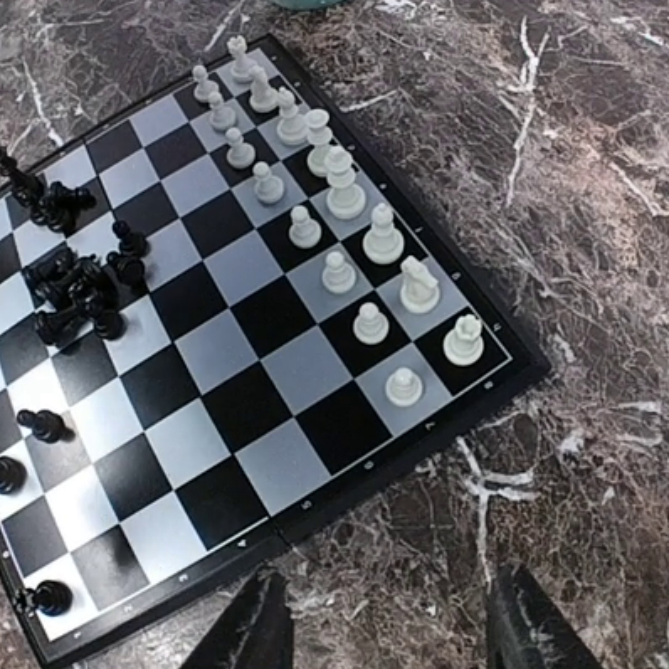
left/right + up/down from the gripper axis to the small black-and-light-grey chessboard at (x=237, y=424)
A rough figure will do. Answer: 7 cm left / 7 cm down
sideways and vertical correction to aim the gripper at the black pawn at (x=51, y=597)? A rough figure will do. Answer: 15 cm left / 12 cm down
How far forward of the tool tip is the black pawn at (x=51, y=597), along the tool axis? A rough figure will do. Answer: roughly 6 cm
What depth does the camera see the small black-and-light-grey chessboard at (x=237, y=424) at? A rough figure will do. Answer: roughly 25 cm
